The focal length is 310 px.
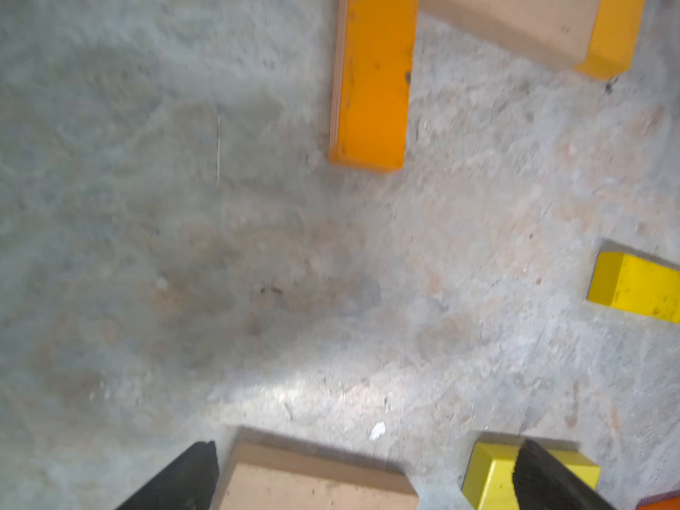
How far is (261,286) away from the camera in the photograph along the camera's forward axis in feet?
0.428

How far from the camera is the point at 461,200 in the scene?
15.0 centimetres

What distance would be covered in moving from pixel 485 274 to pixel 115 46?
17.2 cm

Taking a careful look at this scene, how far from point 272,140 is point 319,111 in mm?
22

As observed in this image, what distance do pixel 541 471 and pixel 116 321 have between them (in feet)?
0.466

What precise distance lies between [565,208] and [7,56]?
23.7 cm

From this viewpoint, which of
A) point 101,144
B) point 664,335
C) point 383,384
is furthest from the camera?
point 664,335

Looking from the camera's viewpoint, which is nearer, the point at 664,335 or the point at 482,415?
the point at 482,415

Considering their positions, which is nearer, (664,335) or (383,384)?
(383,384)

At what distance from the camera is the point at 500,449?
16.3 centimetres

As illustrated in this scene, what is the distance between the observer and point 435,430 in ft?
0.518

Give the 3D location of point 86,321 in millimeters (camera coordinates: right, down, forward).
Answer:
(-89, 22, 117)

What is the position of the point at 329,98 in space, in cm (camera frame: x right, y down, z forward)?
(-0.4, -5.9, 13.2)

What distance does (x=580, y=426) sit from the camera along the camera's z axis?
0.186m

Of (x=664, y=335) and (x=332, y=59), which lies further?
(x=664, y=335)

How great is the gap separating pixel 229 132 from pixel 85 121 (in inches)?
1.71

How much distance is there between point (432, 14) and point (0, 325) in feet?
0.639

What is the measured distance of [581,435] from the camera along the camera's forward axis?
18.7cm

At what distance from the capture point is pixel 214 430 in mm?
130

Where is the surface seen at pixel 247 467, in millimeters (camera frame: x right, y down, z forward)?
(-36, 78, 121)

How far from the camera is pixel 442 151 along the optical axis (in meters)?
0.145

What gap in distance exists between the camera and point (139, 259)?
4.69 inches

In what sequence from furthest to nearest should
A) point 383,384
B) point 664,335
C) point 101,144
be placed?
point 664,335 → point 383,384 → point 101,144
